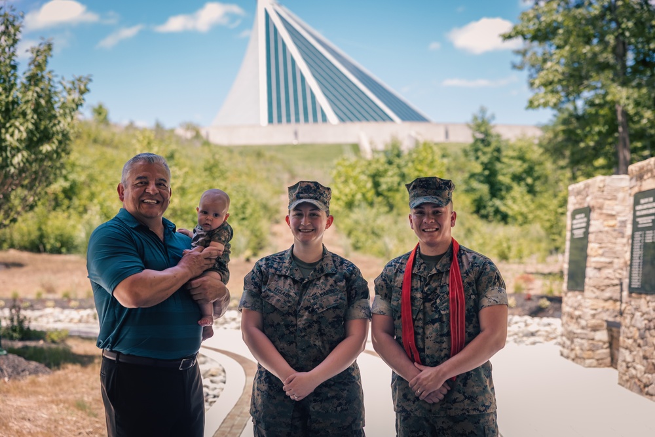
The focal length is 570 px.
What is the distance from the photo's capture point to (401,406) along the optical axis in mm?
2627

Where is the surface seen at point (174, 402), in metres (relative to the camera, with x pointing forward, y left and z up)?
(2.45, 0.65, -0.78)

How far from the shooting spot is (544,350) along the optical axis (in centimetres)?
866

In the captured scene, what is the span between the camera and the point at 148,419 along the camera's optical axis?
2.39 m

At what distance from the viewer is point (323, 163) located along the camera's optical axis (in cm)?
3481

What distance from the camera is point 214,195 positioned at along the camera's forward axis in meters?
2.98

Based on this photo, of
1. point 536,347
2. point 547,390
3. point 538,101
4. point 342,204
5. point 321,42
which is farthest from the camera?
point 321,42

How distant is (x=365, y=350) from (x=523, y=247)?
39.7ft

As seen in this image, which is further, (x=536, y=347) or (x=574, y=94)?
(x=574, y=94)

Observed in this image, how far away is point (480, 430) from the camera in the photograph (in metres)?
2.55

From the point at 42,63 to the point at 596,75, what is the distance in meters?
11.1

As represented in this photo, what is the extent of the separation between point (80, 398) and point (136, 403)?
3588mm

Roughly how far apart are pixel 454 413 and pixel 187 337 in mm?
1225

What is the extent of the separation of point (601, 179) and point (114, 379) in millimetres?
6550

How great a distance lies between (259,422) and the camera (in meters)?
2.61

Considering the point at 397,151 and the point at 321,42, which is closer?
the point at 397,151

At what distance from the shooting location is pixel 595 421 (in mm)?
5207

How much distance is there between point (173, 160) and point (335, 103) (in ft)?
102

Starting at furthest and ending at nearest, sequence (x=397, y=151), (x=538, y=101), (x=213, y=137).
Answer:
(x=213, y=137) > (x=397, y=151) > (x=538, y=101)

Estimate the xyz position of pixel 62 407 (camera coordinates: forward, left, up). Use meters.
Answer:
(5.12, 2.36, -1.68)

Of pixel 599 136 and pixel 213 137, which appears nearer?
pixel 599 136

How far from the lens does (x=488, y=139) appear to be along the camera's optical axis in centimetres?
3081

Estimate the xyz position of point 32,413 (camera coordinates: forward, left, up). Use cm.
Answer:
(479, 246, -162)
